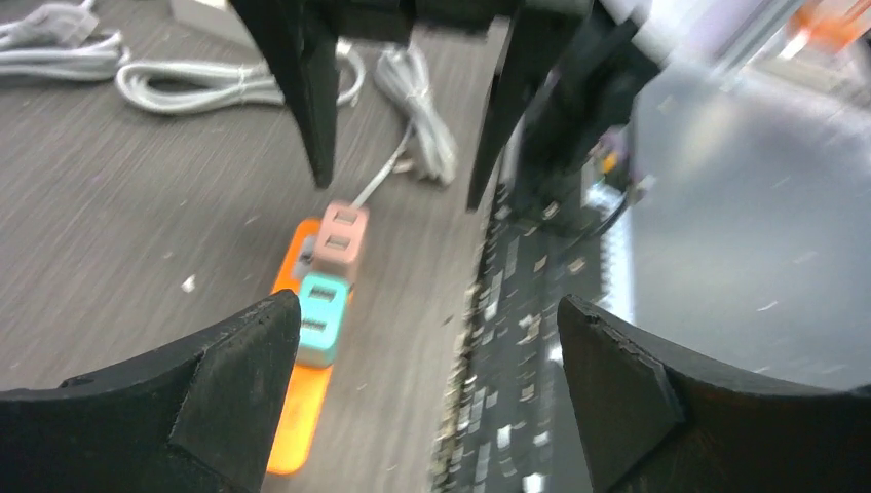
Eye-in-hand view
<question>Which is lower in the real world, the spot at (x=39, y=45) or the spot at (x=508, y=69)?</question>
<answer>spot at (x=39, y=45)</answer>
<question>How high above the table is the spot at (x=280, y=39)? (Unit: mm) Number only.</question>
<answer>185</answer>
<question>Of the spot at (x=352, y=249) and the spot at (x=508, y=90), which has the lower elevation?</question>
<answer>spot at (x=352, y=249)</answer>
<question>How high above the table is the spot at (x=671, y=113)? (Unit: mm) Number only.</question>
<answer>0</answer>
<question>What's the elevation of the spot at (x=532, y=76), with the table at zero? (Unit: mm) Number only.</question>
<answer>198</answer>
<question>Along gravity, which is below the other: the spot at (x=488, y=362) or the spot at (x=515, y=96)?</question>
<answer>spot at (x=488, y=362)</answer>
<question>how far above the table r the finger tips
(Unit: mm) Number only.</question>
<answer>165</answer>
